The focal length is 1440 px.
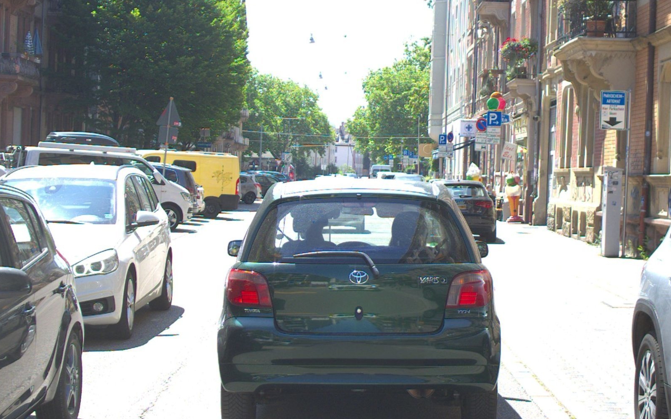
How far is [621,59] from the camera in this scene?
2844 cm

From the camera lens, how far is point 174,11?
199ft

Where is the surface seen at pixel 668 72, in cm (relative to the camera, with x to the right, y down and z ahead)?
(628, -257, 2713)

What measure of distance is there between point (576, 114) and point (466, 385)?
32.1 meters

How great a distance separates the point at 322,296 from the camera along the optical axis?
7742 millimetres

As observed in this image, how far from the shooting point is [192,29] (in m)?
61.3

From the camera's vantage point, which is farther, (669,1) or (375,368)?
(669,1)

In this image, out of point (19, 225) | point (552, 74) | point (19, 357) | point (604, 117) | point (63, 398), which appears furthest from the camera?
point (552, 74)

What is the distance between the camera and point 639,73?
93.3 ft

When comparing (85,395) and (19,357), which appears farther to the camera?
(85,395)

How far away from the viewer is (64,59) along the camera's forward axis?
66630mm

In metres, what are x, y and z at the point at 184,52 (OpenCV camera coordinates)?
(-6.72, -6.91, 63.51)

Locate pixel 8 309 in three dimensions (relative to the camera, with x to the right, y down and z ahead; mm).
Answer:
(-1613, 491, 7071)

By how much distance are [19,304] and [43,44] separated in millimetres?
51539

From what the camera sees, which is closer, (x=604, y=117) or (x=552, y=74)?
(x=604, y=117)

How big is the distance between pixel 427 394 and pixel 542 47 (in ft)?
123

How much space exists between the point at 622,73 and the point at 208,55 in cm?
3508

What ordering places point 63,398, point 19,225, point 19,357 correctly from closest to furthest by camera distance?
1. point 19,357
2. point 19,225
3. point 63,398

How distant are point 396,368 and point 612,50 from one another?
2178cm

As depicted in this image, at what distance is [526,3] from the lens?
172 feet

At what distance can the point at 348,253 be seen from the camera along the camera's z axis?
9.11 meters

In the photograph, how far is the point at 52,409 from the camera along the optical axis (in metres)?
8.87

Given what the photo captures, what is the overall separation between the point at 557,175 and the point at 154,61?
2351 centimetres
